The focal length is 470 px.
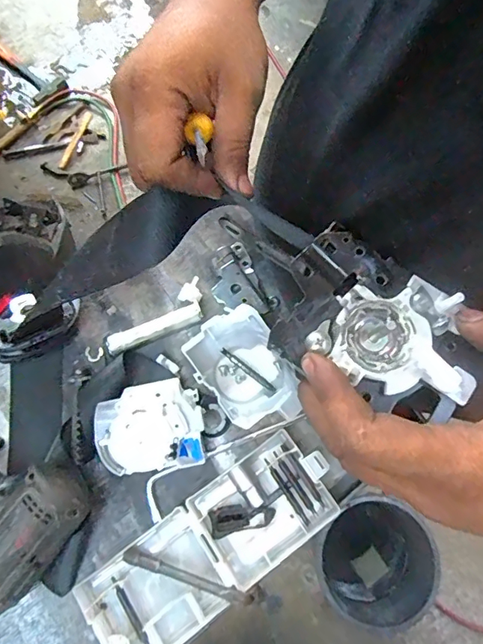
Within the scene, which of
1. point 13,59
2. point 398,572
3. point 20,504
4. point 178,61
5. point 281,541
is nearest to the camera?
point 178,61

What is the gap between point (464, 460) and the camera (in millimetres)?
209

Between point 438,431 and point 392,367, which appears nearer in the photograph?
point 438,431

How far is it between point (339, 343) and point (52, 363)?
32.4 cm

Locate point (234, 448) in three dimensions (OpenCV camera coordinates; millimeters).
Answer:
(-6, 117, 450)

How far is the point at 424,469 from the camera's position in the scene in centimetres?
21.1

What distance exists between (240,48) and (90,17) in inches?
68.48

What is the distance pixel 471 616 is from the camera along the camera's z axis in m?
1.24

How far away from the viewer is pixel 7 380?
45.6 centimetres

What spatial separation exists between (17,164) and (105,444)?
1340mm

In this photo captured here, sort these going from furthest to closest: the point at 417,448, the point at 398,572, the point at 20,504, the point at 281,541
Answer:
the point at 398,572, the point at 281,541, the point at 20,504, the point at 417,448

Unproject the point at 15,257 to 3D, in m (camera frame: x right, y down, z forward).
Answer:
(-0.477, -0.140, 0.978)

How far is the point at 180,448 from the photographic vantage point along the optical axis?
42.6cm

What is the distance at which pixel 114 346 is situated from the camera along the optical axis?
450mm

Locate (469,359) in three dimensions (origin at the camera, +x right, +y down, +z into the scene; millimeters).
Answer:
(119, 18, 245)

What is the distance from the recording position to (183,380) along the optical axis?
46.1cm

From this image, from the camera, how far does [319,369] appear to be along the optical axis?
0.23 m

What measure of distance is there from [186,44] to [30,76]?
5.228 ft

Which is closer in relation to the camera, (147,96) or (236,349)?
(147,96)

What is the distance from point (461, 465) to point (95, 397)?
1.068 ft

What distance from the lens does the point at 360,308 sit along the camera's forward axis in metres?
0.25

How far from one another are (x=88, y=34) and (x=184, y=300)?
5.114 feet
